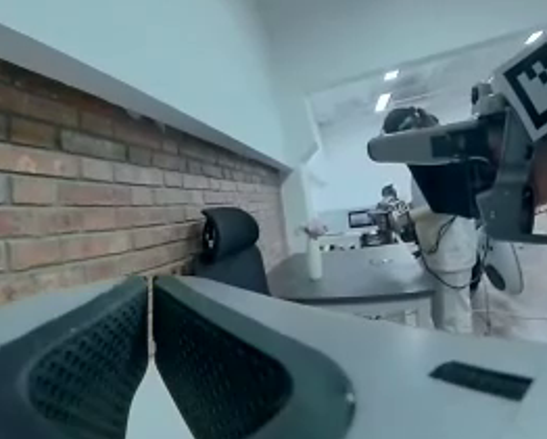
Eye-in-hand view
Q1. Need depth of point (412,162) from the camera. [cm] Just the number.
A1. 31.1

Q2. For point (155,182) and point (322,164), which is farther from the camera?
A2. point (322,164)

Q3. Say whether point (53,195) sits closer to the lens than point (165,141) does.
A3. Yep.

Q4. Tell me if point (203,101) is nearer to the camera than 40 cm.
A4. Nope.

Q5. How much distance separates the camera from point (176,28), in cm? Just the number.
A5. 84.4

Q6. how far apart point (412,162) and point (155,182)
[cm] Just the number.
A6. 75.9

